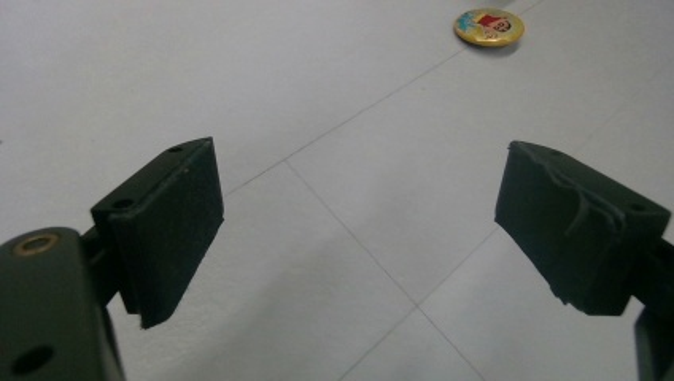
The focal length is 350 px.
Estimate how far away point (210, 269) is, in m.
0.144
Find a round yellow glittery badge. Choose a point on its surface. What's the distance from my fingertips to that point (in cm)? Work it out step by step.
Where the fingertips would meet: at (352, 175), depth: about 10.8 cm
Round yellow glittery badge: at (487, 27), depth: about 22.3 cm
Forward = object depth - fingertip depth = 22.3 - 10.8 = 11.5 cm
Right of the fingertips: about 9.3 cm
Down from the fingertips: about -10.2 cm
Total distance = sqrt(forward^2 + right^2 + down^2) = sqrt(11.5^2 + 9.3^2 + (-10.2)^2) = 18.0 cm
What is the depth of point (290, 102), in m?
0.194
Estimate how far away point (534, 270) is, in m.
0.149
